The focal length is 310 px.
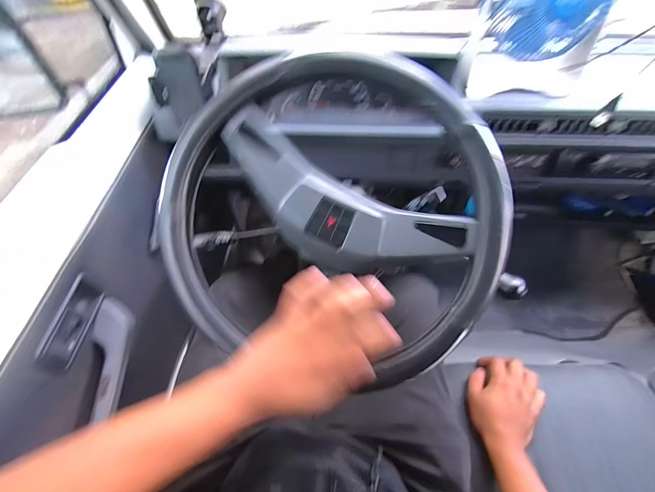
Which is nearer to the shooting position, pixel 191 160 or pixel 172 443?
pixel 172 443

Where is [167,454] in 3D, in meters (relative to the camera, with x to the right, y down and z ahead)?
(-0.135, 0.176, 0.267)

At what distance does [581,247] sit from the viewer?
1109mm

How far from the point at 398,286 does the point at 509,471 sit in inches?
10.97

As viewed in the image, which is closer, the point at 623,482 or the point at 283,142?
the point at 283,142

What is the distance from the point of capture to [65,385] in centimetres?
40.1

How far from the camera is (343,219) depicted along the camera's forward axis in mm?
385

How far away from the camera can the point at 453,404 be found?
0.548 meters

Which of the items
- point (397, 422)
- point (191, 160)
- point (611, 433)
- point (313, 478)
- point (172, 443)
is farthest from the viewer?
point (611, 433)

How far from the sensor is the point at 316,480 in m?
0.332

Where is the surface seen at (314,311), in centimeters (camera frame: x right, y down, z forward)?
(-1.3, 6.8, 32.6)

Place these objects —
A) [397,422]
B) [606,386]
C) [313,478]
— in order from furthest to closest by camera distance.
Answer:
[606,386], [397,422], [313,478]

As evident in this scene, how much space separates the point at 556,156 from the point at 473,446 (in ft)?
1.701

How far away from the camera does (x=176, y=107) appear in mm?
488

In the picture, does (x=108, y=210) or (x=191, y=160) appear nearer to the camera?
(x=191, y=160)

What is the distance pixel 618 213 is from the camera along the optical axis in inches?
32.21

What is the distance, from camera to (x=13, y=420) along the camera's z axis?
34.2cm

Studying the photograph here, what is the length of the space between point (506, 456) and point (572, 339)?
27.92 inches

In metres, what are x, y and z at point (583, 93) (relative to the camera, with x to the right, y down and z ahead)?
(0.418, -0.247, 0.512)

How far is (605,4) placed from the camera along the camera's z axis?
454 millimetres

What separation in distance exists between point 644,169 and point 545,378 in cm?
42.5

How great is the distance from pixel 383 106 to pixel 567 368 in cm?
57.5

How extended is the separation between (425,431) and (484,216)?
0.945 ft
